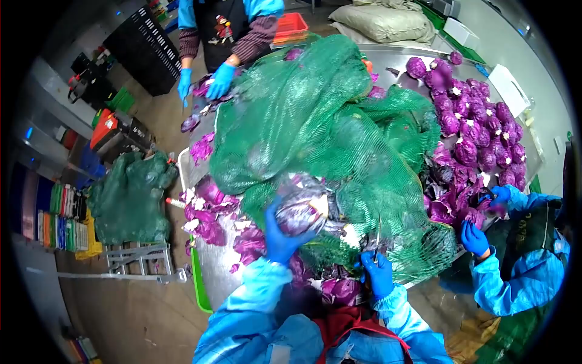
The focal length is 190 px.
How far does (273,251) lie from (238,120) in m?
0.412

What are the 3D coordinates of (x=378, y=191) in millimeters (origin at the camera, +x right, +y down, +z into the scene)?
(268, 25, 542)

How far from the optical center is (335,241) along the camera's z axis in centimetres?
46.7

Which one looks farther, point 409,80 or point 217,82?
point 409,80

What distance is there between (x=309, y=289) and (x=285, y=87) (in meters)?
0.578

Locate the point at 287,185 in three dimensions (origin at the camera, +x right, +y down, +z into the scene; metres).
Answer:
(-0.019, 0.006, 0.591)

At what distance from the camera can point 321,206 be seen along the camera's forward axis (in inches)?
15.26

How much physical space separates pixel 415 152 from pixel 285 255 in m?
0.529

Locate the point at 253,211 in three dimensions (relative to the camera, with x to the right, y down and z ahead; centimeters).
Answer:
(-11.7, 8.1, 54.3)

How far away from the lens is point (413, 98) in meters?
0.461

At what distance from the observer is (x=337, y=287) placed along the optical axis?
19.21 inches

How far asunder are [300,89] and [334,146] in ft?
0.647

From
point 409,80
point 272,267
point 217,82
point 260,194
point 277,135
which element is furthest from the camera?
point 409,80

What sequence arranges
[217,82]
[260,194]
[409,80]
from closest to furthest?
[260,194], [217,82], [409,80]

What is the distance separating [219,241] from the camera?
0.561 meters

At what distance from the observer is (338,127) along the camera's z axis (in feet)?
1.754

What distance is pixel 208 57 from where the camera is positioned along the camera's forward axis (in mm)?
700

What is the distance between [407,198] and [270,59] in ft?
2.550

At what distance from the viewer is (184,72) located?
2.105ft

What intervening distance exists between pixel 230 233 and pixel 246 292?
0.245 meters

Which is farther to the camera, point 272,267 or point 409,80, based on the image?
point 409,80

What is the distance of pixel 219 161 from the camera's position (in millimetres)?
540
